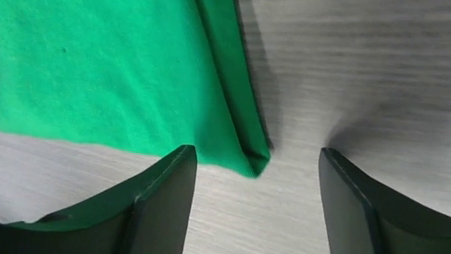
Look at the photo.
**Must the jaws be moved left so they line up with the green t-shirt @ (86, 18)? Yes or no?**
Yes.

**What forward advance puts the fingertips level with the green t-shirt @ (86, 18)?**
About 2.3 inches.

